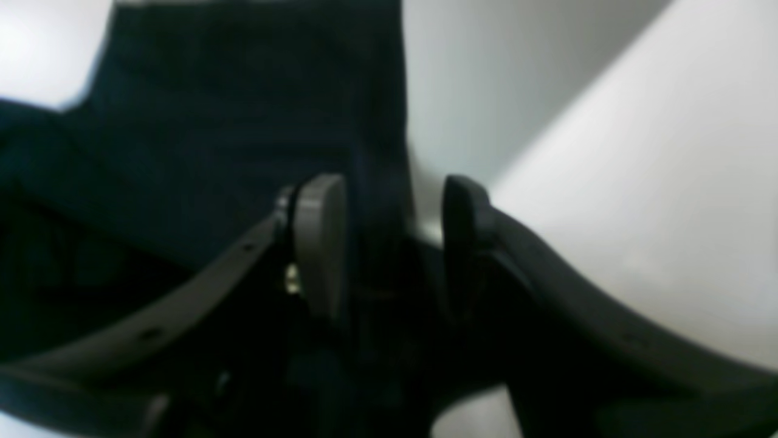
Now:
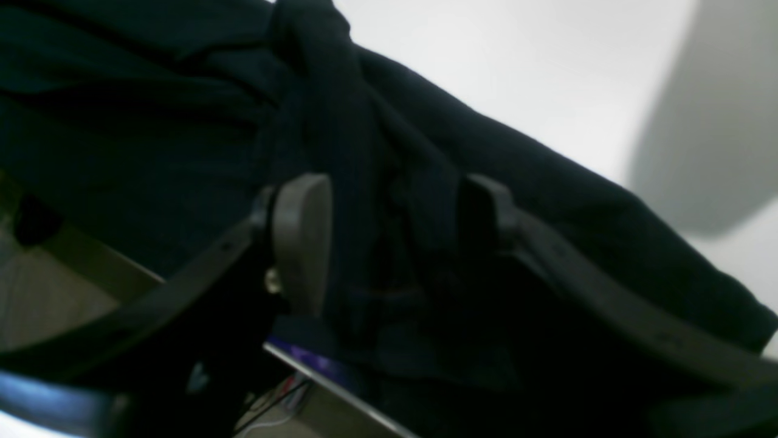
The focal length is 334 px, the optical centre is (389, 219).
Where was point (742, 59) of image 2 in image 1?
[456, 25]
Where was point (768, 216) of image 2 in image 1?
[522, 183]
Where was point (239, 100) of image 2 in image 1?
out of view
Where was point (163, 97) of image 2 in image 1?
out of view
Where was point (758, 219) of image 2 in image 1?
[511, 189]
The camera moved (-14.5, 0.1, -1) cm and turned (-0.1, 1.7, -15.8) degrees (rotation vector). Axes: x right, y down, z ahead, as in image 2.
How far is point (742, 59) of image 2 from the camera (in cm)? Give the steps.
In image 1: (456, 25)
Lens distortion: too large to triangulate
Estimated depth ≈ 18.7 cm
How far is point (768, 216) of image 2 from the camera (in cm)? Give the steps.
In image 1: (522, 183)
Lens distortion: too large to triangulate
Estimated depth ≈ 18.1 cm
